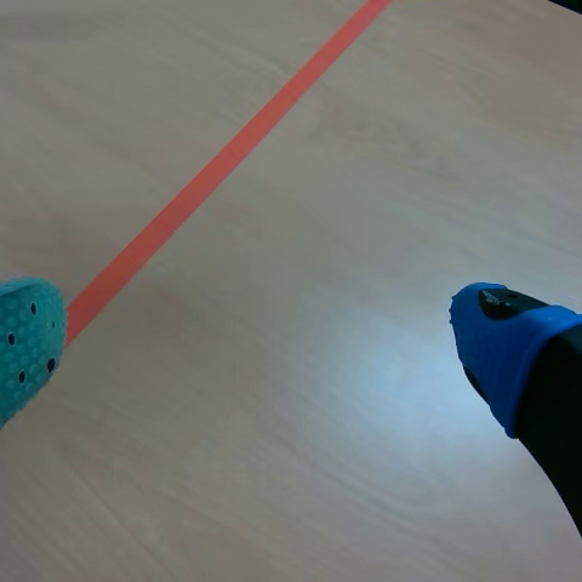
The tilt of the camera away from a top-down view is 26°.
